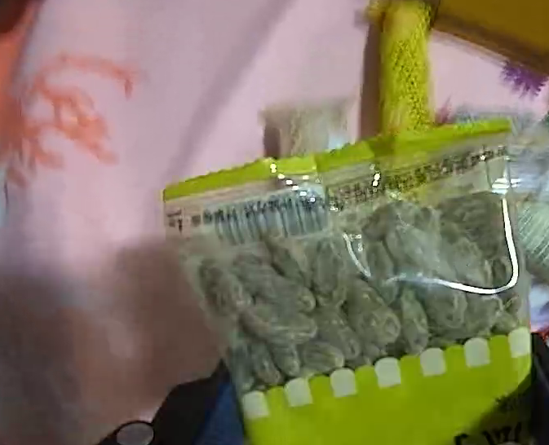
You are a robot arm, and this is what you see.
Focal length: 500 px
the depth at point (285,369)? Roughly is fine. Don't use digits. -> Ninety-eight millimetres.
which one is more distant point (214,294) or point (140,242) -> Point (140,242).
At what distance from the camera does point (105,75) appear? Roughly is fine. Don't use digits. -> Two hundred fifty-six millimetres.
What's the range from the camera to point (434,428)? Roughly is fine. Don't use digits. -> Ninety-four millimetres.
